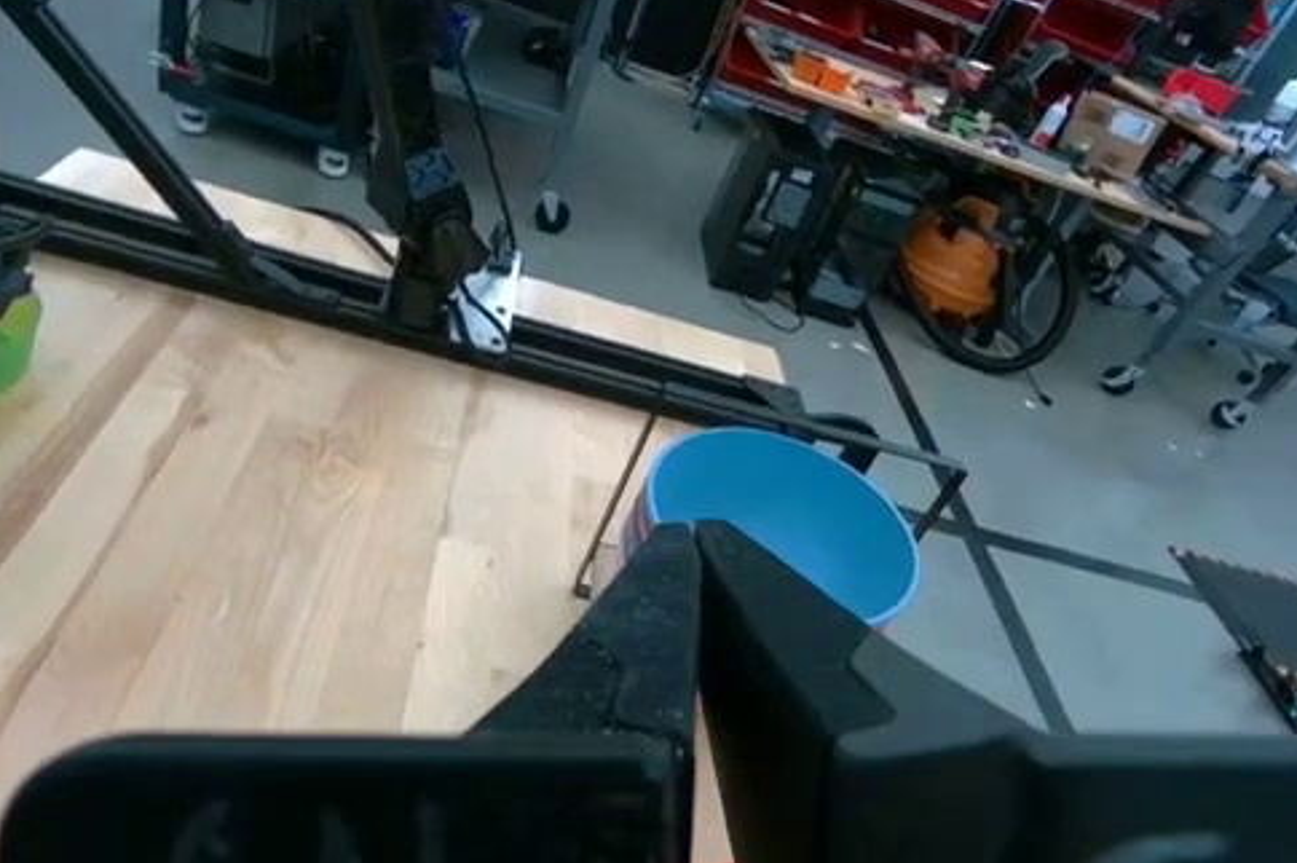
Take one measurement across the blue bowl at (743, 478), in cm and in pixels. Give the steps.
Real span ~ 14.9 cm
Edges: (653, 466), (918, 563)
Apparent span = sqrt((918 - 653)**2 + (563 - 466)**2) = 282 px
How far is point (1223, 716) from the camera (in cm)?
206.7
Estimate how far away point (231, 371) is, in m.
0.663
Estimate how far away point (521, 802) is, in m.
0.035
